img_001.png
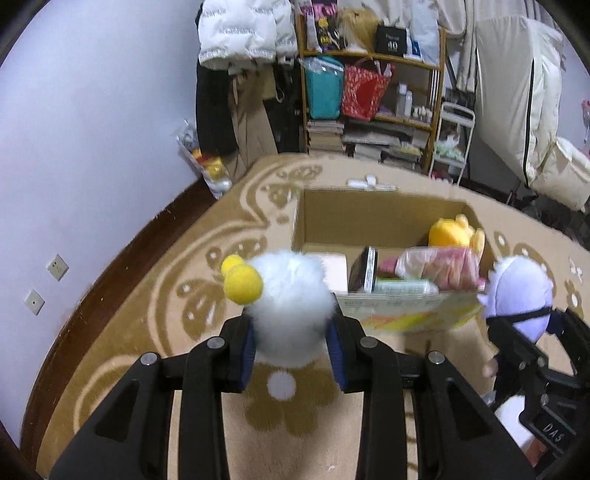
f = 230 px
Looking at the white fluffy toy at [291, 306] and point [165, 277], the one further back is point [165, 277].
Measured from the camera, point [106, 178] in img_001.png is 72 centimetres away.
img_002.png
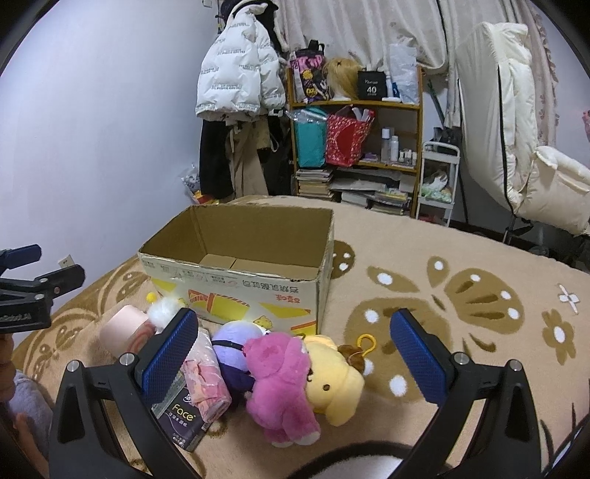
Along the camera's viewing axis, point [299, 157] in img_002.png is 117 centimetres out.
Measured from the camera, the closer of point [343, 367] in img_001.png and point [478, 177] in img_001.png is point [343, 367] in img_001.png.
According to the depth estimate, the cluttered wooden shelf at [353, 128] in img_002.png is 94 centimetres from the camera.
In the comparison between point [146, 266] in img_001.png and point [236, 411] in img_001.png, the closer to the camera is point [236, 411] in img_001.png.
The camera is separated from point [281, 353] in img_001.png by 10 centimetres.
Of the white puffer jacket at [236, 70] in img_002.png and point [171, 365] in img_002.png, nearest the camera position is point [171, 365] in img_002.png.
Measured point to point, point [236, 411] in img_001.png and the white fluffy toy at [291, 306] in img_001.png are 19 centimetres apart.
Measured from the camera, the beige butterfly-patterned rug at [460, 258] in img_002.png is 37 centimetres away.
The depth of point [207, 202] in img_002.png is 124 centimetres.
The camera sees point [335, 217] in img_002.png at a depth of 55 centimetres.
